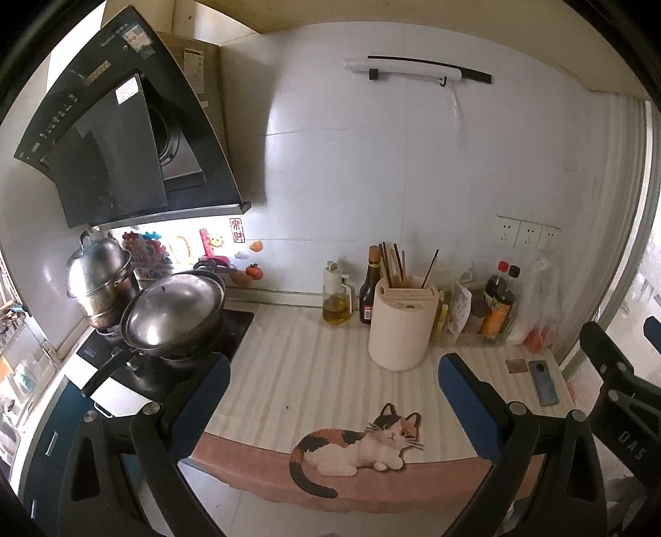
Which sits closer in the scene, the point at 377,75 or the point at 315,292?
the point at 377,75

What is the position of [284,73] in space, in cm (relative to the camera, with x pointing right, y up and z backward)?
(-11.0, 46.1, -41.9)

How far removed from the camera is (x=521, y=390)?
0.479 m

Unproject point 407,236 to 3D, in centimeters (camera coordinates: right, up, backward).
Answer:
(18.5, 11.2, -61.1)

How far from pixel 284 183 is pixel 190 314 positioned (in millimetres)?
397

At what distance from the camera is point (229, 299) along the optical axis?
2.667 feet

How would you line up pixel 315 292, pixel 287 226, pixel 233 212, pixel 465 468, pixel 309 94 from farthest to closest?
pixel 315 292 > pixel 287 226 > pixel 233 212 > pixel 309 94 > pixel 465 468

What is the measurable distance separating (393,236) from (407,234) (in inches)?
1.37

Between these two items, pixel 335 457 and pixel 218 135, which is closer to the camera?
pixel 335 457

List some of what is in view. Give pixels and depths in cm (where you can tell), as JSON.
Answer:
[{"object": "dark sauce bottle", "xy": [369, 289]}, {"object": "utensil holder", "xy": [399, 326], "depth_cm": 50.0}, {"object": "striped counter", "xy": [298, 371], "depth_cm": 59.0}, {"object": "glass oil bottle", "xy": [336, 295]}, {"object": "phone", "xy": [544, 382]}]

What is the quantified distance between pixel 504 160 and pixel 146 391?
3.555 feet

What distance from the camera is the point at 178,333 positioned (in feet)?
1.650

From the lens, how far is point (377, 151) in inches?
19.93

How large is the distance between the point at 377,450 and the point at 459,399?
0.436 metres

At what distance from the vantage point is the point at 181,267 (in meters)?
0.786

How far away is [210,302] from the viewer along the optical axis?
0.593 metres

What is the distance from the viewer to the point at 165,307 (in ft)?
1.773

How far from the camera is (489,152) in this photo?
45.3 centimetres
